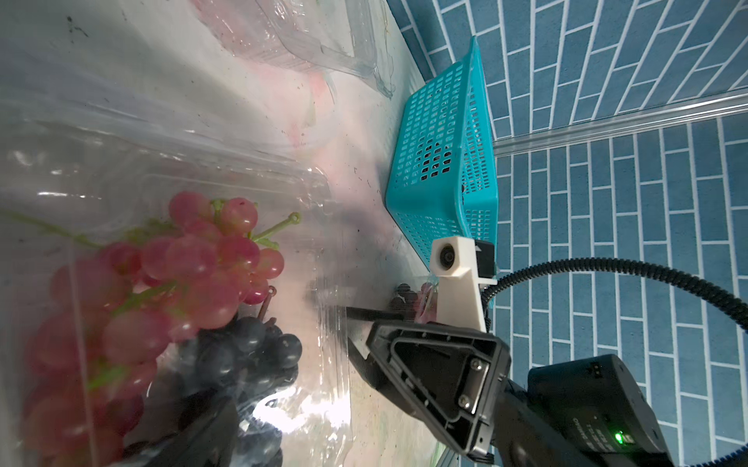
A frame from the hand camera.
(1) Give the distance from the end effector fingertips to the teal basket at (x=442, y=193).
Solution: 9.0in
(2) Q: lateral offset of the green stem at (x=71, y=236) from the end effector's fingertips.
Solution: 4.9in to the left
(3) Compute the lateral displacement of the container at (x=97, y=166) from the center of the fingertips.
Solution: 4.8in to the left
(4) Determine if the end effector, advanced 0.6in along its pointing direction, would still be short of the green stem at (x=71, y=236). Answer yes or no.
Solution: yes
